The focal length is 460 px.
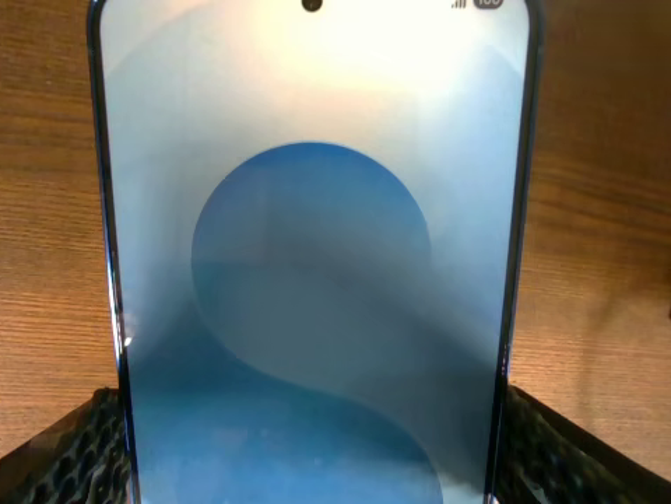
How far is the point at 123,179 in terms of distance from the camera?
0.072 m

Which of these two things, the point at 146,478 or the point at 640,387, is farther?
the point at 640,387

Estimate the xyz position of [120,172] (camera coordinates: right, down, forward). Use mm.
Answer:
(-35, -13, 72)

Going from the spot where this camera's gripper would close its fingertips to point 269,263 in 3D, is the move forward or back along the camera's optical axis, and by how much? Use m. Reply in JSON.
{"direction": "back", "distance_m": 0.018}

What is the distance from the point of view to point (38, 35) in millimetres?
175

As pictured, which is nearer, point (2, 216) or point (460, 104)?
point (460, 104)

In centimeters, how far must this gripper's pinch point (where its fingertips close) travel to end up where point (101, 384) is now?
14.7

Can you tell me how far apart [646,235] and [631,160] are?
47 millimetres

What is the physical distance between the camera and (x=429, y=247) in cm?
8.0

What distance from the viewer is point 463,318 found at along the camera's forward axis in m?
0.084

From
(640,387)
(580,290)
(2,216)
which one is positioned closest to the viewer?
(2,216)

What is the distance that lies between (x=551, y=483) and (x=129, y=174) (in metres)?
0.086

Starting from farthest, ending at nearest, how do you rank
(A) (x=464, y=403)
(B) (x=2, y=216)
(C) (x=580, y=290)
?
(C) (x=580, y=290)
(B) (x=2, y=216)
(A) (x=464, y=403)

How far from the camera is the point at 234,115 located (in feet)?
0.236

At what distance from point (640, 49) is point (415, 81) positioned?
0.256 meters

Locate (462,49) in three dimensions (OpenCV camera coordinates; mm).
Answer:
(20, -33, 74)

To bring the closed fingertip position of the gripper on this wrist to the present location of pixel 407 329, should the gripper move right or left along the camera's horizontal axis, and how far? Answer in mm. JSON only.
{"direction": "right", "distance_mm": 18}

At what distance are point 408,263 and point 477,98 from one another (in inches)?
1.17

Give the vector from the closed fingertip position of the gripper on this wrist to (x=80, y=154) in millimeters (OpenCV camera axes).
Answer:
(-102, -75, 90)

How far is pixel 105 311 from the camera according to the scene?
19.5 centimetres

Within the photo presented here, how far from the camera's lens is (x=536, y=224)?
0.829 ft

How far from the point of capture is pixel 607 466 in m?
0.064

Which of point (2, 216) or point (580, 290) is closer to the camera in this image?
point (2, 216)

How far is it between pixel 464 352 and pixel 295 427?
34mm

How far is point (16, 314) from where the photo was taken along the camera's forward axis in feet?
0.609

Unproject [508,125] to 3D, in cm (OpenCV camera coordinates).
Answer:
(2.9, -2.2, 7.8)

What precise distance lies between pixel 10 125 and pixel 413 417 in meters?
0.190
